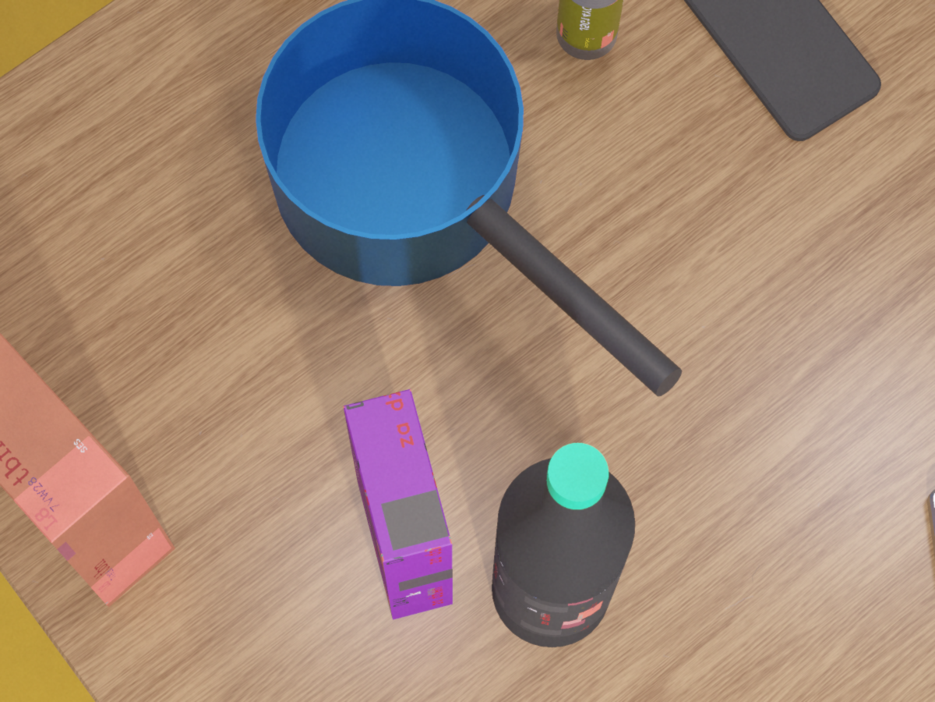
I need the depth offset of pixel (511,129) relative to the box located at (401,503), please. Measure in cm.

Pixel (511,129) sits 22 cm further back.

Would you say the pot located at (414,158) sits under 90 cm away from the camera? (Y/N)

N

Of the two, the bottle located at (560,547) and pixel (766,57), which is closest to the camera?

The closer one is the bottle located at (560,547).

